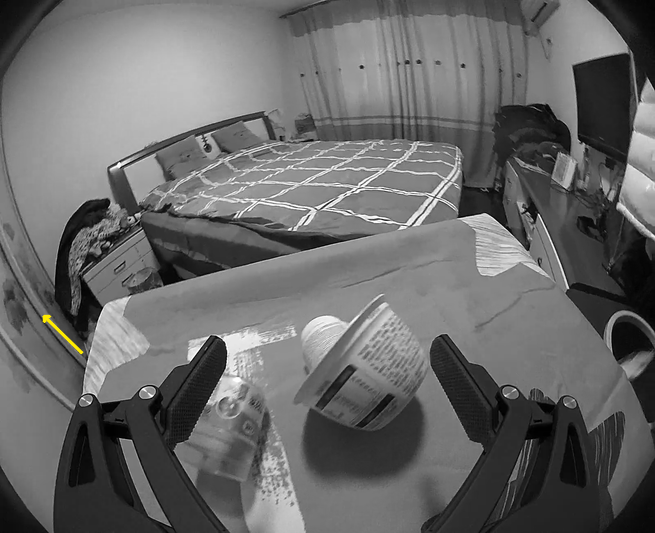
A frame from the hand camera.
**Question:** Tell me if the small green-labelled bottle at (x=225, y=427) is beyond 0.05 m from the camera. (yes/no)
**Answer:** Yes.

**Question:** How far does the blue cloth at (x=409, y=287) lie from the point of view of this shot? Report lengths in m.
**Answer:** 0.257

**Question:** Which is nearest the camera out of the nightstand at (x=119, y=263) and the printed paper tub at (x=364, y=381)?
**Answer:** printed paper tub

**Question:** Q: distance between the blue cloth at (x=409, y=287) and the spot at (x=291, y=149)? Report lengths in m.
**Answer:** 2.367

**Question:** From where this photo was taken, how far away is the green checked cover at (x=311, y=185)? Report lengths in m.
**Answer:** 1.200

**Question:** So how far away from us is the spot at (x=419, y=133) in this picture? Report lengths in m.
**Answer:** 2.418

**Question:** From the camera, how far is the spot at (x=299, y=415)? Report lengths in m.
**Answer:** 0.170

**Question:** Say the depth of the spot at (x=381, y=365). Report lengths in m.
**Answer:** 0.122

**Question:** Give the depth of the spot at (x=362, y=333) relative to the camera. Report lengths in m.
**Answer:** 0.128

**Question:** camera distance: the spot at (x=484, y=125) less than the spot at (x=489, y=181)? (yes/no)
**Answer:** Yes.

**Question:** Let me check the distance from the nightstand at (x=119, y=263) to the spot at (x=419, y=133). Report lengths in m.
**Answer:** 3.122

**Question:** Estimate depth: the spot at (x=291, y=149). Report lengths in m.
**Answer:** 2.254

